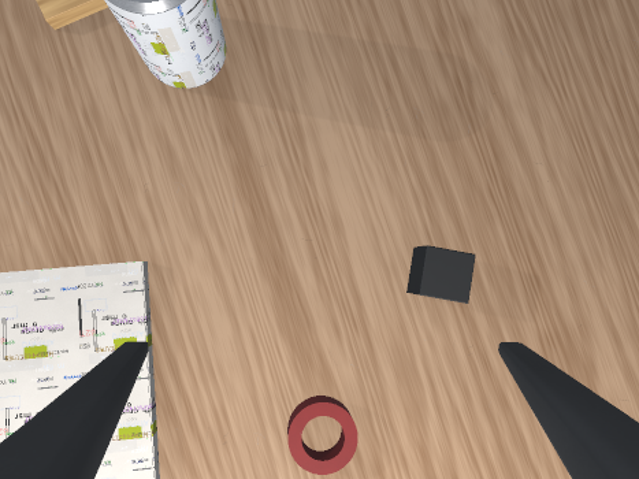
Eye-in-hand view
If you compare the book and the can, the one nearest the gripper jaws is the can.
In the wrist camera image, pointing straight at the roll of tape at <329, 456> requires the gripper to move down.
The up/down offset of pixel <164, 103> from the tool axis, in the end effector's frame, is 4.2 cm up.
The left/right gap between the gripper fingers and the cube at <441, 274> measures 9.7 cm to the right.
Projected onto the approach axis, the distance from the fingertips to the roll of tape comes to 15.8 cm.
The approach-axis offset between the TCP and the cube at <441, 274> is 19.5 cm.
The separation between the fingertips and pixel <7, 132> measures 35.4 cm.
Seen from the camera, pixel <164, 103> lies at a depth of 38.5 cm.
